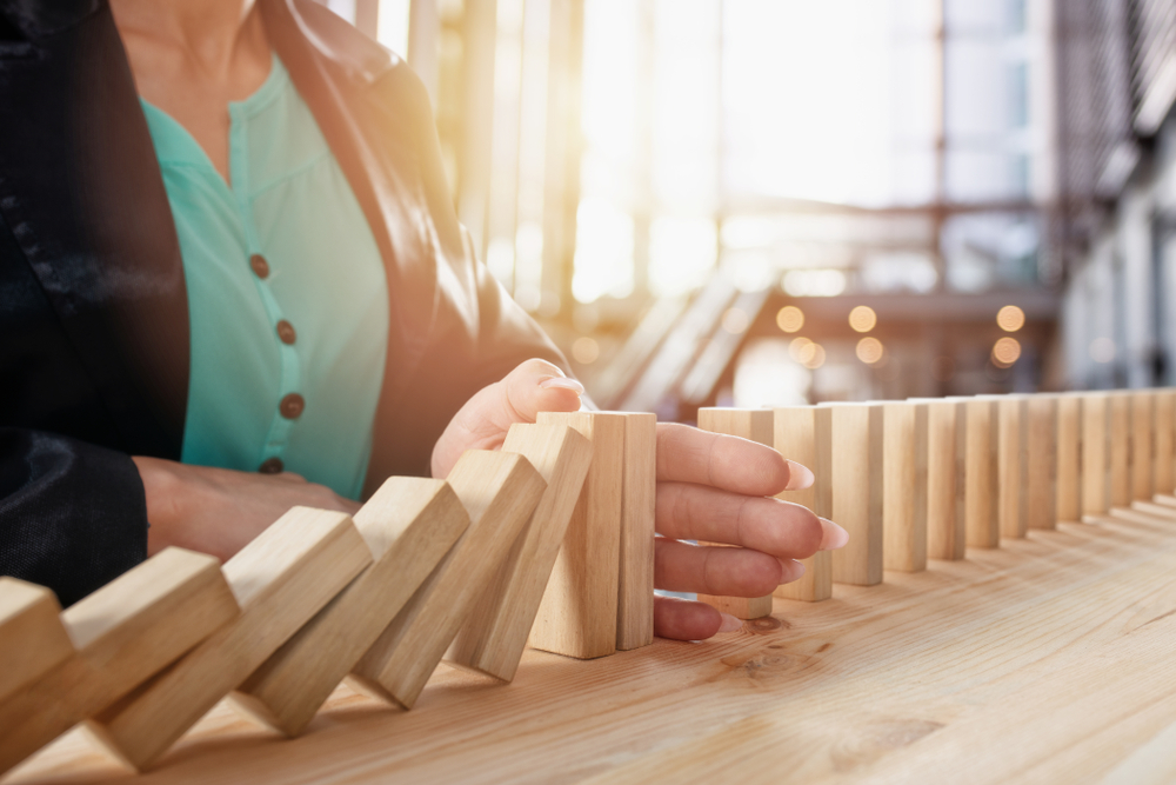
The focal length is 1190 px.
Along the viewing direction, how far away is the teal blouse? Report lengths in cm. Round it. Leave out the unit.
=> 84
